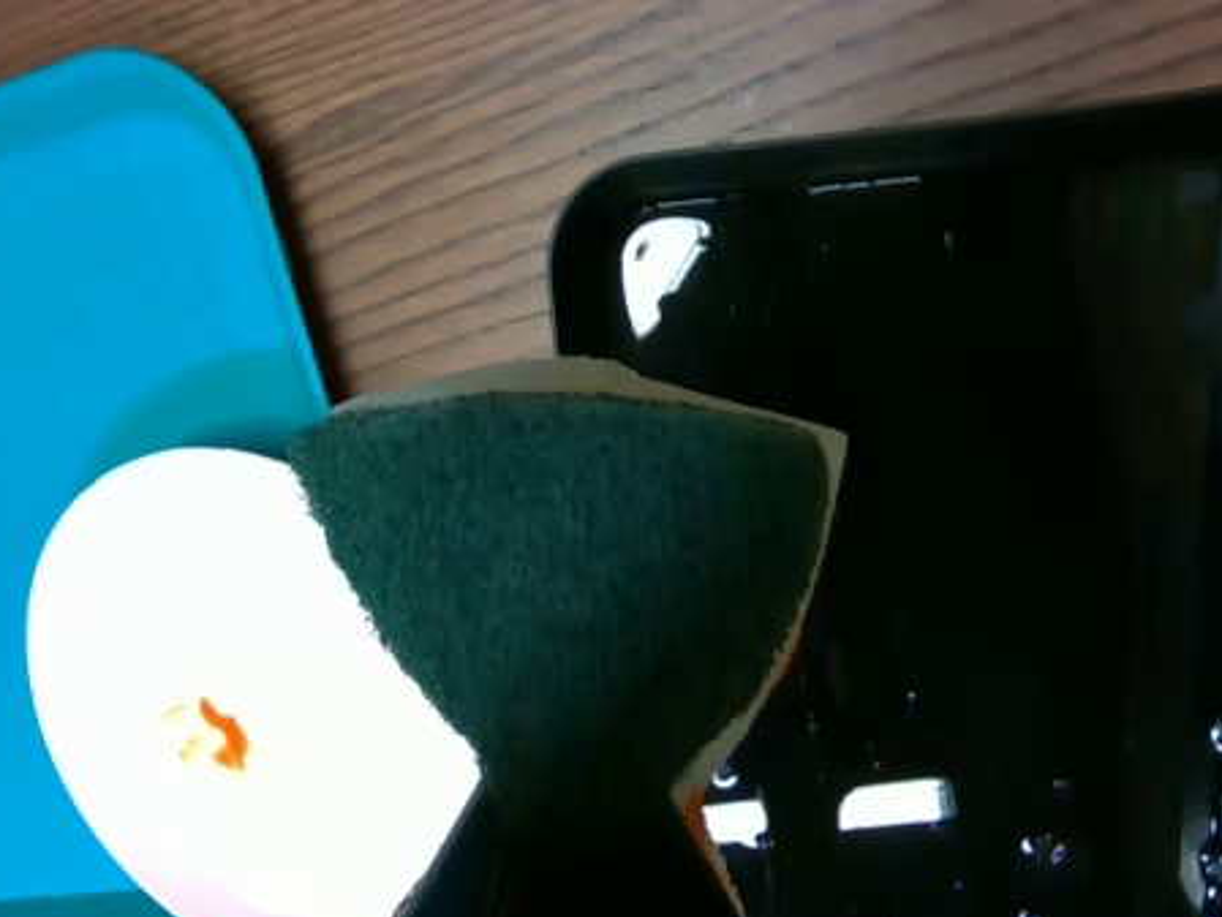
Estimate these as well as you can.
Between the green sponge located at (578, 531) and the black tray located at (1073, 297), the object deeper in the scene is the black tray.
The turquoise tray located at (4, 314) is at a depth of 30.4cm.
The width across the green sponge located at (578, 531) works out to 3.7cm.
